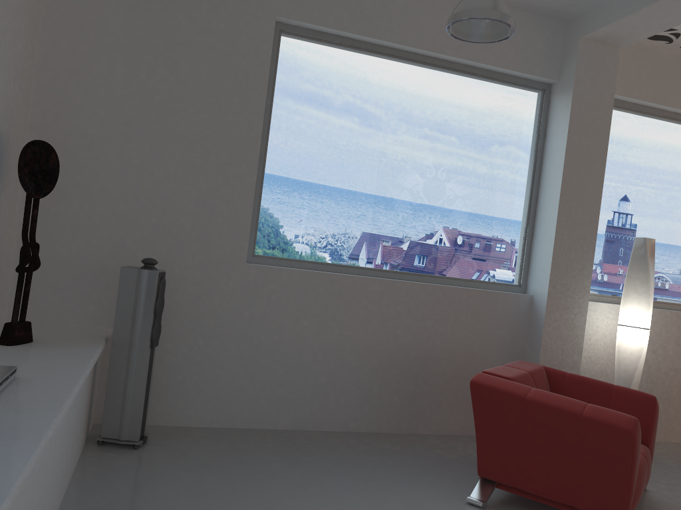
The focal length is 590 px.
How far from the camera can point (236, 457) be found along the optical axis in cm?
372

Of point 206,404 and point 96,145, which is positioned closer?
point 96,145

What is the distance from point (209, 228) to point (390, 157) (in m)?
1.53

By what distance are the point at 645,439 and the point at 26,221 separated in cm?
395

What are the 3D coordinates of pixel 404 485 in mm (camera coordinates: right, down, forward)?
(387, 1407, 3590)

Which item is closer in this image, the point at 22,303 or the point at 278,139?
the point at 22,303

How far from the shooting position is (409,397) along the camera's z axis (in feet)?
15.3

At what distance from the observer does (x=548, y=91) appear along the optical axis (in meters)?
5.01

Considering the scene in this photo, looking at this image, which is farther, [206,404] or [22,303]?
[206,404]

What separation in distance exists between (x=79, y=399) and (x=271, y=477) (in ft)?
3.83

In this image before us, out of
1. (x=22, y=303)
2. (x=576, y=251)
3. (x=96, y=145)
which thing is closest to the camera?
(x=22, y=303)

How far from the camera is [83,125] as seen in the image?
3.93 m

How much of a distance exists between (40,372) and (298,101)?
265cm

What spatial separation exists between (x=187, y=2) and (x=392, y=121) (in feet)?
5.65

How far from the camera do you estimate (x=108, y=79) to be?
3957 mm

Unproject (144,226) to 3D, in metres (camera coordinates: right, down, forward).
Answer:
(-1.35, -0.20, 4.06)

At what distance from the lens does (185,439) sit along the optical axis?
3.93 m

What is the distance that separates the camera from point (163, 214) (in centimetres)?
409

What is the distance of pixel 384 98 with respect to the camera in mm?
4639

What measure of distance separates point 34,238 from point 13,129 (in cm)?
71

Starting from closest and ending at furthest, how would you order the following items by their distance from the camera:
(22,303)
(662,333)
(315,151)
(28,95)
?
(22,303) < (28,95) < (315,151) < (662,333)

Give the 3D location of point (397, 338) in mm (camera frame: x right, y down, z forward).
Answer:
(445, 653, 4613)

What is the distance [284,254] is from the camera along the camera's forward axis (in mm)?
4468
